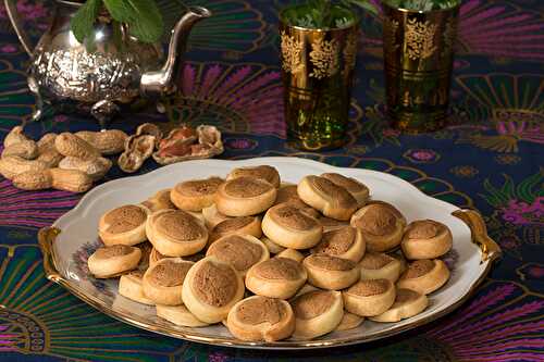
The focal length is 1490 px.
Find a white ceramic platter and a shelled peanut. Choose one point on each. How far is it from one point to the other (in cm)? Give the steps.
White ceramic platter: pixel (134, 190), depth ≈ 97.9 cm
Shelled peanut: pixel (53, 179), depth ≈ 101.7 cm
Difference across the image ≈ 5.9 cm
Depth difference = 101.7 − 97.9 = 3.8 cm
Distance = √(difference across the image² + depth difference²) = √(5.9² + 3.8²) = 7.0 cm
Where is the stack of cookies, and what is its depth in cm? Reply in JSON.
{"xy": [271, 253], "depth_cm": 86.7}
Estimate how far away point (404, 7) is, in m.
1.068
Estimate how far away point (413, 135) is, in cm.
109.6
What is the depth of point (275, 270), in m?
0.826
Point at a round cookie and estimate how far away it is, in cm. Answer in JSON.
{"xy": [261, 320], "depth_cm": 80.9}
